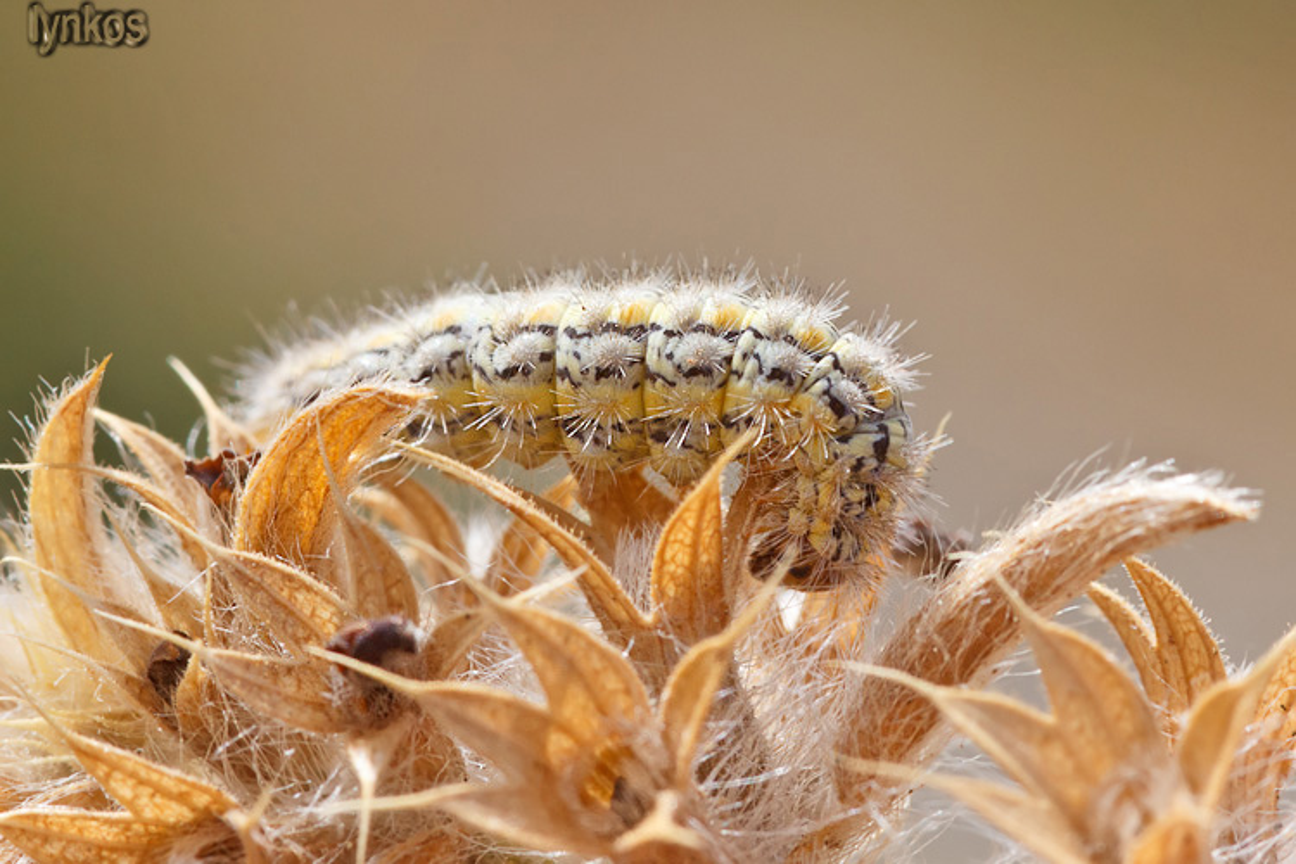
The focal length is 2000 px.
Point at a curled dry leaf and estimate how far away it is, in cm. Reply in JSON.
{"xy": [1035, 579], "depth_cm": 5.3}
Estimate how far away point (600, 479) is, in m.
0.063
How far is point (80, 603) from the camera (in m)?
0.060
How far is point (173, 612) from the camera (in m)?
0.059
